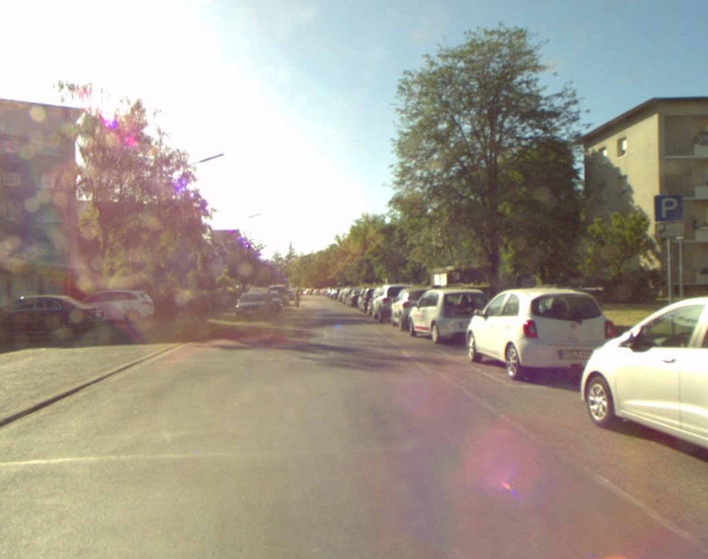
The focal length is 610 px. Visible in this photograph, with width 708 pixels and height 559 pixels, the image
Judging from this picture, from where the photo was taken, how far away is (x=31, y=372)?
1240 cm

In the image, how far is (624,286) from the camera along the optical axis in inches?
1377

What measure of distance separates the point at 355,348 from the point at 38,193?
1571 inches

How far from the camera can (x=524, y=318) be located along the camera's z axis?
1030cm

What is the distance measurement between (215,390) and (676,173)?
39953mm

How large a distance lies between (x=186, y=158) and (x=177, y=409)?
1926 inches

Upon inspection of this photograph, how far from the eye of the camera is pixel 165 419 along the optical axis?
26.0ft

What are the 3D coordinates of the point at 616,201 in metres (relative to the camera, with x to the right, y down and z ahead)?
(19.10, -5.68, 47.16)

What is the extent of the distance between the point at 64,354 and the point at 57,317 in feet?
11.7

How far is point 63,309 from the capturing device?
60.8 ft

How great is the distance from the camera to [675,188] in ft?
137

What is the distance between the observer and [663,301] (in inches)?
1322

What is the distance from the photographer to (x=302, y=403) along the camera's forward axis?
28.9 ft

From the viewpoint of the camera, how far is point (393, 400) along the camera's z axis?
901 centimetres

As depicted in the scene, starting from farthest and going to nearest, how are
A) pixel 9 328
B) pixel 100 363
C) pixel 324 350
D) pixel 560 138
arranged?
pixel 560 138
pixel 9 328
pixel 324 350
pixel 100 363

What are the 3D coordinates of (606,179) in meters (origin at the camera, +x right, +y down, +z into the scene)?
(18.94, -7.55, 48.56)

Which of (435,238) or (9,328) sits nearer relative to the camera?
(9,328)

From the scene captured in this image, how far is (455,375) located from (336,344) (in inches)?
228

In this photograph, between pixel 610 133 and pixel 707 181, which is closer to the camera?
pixel 707 181

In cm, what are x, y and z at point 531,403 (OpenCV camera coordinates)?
(249, 181, 896)

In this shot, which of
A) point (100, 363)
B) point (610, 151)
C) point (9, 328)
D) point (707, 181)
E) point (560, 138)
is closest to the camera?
point (100, 363)

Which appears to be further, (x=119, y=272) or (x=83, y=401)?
(x=119, y=272)

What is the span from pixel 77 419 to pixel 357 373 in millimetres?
5250
